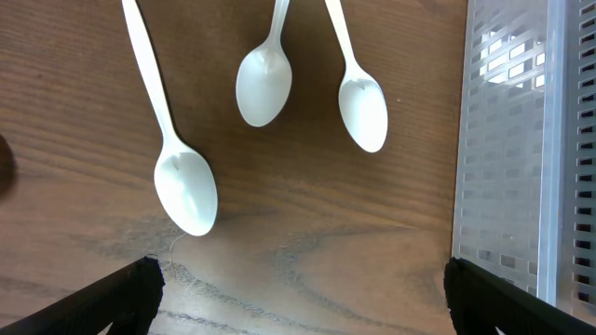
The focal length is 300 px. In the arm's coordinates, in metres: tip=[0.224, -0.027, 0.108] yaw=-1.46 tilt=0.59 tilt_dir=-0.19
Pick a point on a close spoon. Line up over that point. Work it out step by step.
Close spoon: at (184, 181)
Spot straight below the gripper: (265, 232)
Error right in the picture ≈ -0.055 m
Error up in the picture ≈ 0.034 m
Picture right, in the arm's axes = (cos(yaw), sin(yaw)) = (cos(-1.46), sin(-1.46)) = (0.111, -0.994)
Picture up, in the arm's axes = (-sin(yaw), cos(yaw)) = (0.994, 0.111)
Move = error right · picture right + error up · picture up = -0.055 · (0.111, -0.994) + 0.034 · (0.994, 0.111) = (0.028, 0.058) m
Target = tip + move = (0.224, -0.027) + (0.028, 0.058) = (0.252, 0.031) m
Length of the move = √(0.028² + 0.058²) = 0.064 m
Lined up before moving (within 0.02 m)? 0.064 ≥ 0.02, so no
